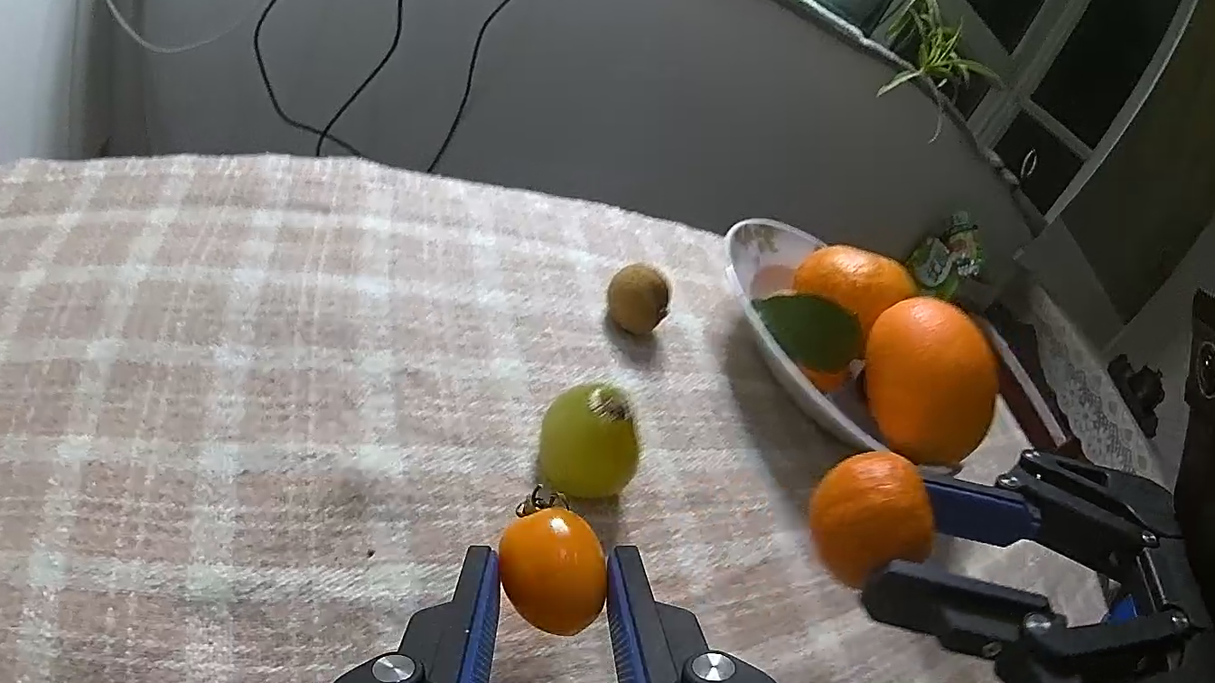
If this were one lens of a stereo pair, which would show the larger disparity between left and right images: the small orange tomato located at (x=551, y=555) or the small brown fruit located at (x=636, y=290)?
the small orange tomato
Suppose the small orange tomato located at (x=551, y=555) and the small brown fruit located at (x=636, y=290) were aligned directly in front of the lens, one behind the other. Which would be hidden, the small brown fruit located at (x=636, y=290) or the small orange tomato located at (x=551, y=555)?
the small brown fruit
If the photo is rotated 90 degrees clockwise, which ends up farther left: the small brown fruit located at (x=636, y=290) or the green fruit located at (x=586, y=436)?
the green fruit
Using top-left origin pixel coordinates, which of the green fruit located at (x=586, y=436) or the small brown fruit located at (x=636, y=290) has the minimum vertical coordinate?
the small brown fruit
